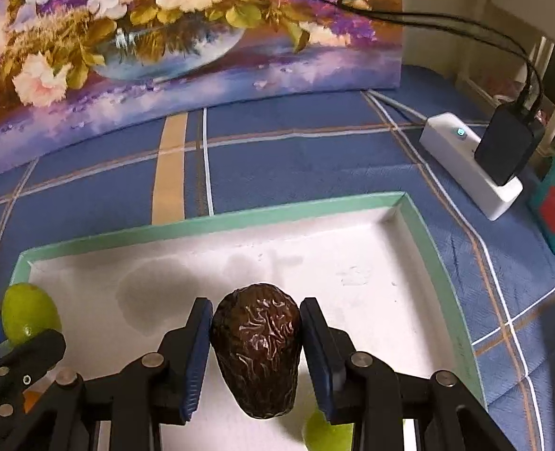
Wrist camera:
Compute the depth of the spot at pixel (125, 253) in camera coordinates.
approx. 0.183m
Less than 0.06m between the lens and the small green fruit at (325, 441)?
no
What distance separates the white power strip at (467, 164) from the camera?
approx. 0.221m
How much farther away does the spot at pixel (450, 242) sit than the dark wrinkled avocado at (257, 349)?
approx. 0.101m
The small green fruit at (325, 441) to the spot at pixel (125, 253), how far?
approx. 0.172m
